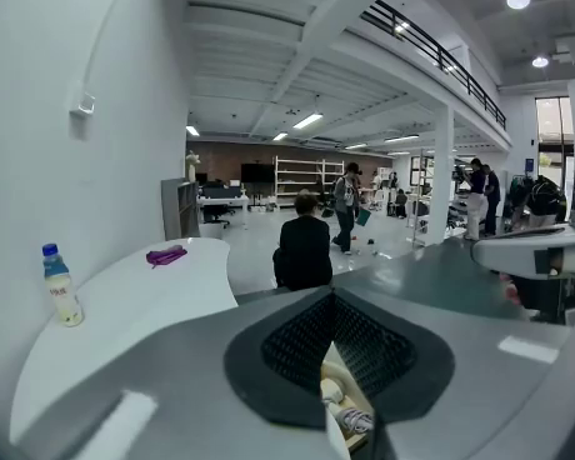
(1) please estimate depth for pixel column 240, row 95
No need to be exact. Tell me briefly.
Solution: The distance between the lens and pixel column 240, row 95 is 3.0 meters.
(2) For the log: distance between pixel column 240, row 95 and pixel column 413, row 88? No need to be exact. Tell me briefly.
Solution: The Euclidean distance from pixel column 240, row 95 to pixel column 413, row 88 measures 3.0 meters.
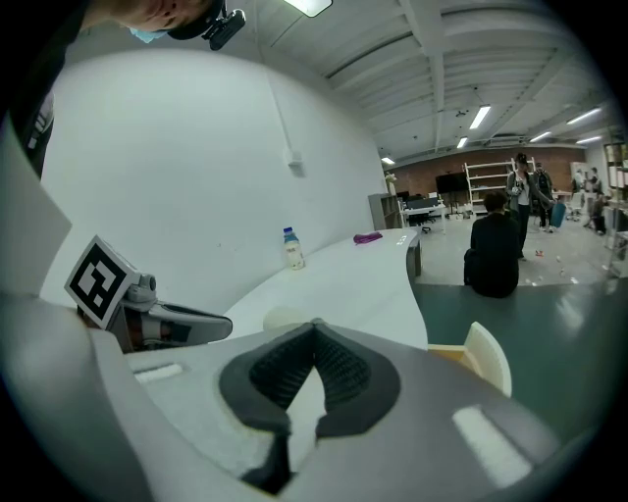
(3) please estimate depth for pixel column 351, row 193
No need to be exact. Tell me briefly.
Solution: The distance between the lens and pixel column 351, row 193 is 1.3 meters.
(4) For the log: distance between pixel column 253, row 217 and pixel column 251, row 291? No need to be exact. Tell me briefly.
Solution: The Euclidean distance from pixel column 253, row 217 to pixel column 251, row 291 measures 0.3 meters.
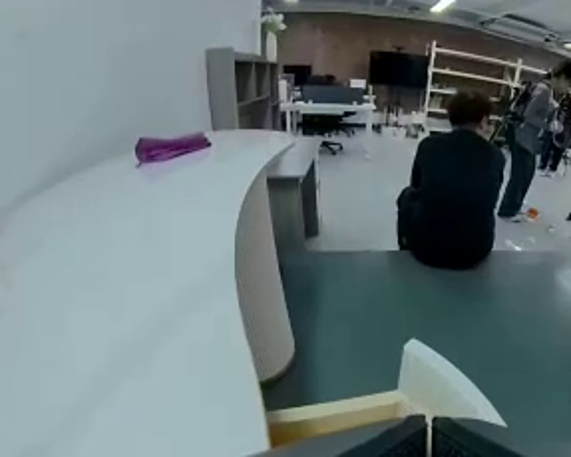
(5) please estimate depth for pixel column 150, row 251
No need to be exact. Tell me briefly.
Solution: The distance between the lens and pixel column 150, row 251 is 0.3 meters.
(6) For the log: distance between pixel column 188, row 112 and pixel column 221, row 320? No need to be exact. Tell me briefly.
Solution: The Euclidean distance from pixel column 188, row 112 to pixel column 221, row 320 measures 1.3 meters.
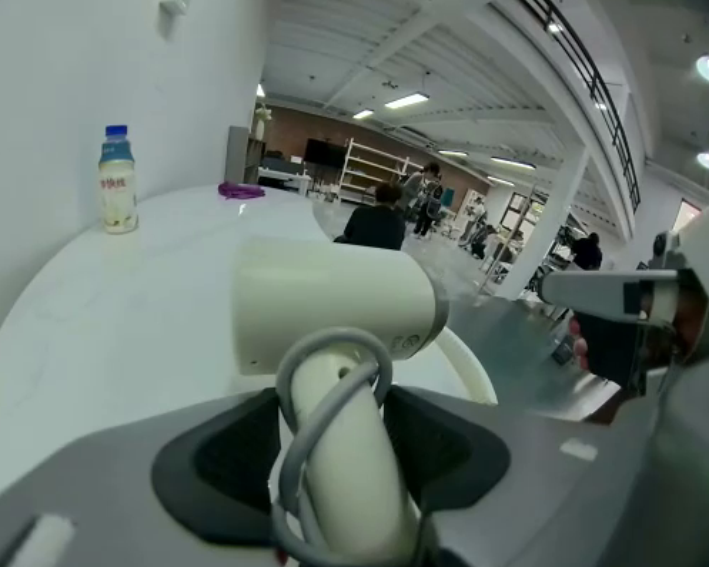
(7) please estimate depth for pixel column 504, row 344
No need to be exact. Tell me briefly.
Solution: The distance between the lens and pixel column 504, row 344 is 1.9 meters.
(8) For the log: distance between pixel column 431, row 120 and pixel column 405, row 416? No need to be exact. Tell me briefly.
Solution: The Euclidean distance from pixel column 431, row 120 to pixel column 405, row 416 measures 5.6 meters.
